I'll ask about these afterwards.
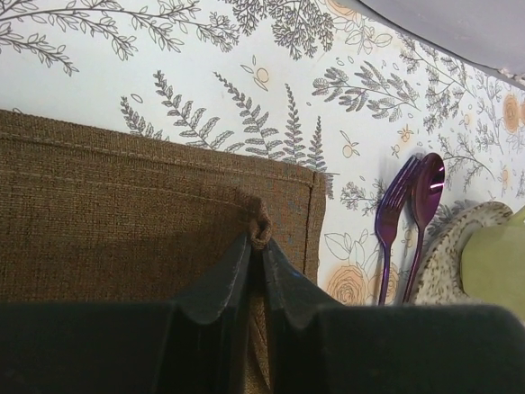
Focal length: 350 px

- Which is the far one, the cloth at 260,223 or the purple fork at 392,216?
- the purple fork
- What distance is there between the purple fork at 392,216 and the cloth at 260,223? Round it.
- 12 cm
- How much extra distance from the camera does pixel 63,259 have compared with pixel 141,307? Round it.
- 9 cm
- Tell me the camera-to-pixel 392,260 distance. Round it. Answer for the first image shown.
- 25 cm
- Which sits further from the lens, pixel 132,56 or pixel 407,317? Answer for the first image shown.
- pixel 132,56
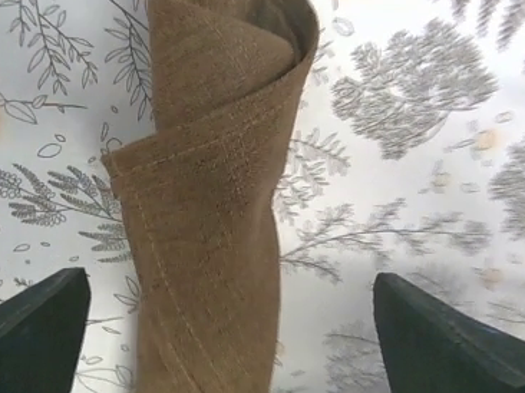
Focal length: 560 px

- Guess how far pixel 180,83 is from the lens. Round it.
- 17 cm
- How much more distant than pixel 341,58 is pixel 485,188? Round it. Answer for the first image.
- 11 cm
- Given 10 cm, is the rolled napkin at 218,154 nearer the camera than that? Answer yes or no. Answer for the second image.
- no
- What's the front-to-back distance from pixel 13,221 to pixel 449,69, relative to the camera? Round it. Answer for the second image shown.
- 4 cm
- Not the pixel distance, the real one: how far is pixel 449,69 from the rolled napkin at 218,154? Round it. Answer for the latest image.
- 13 cm
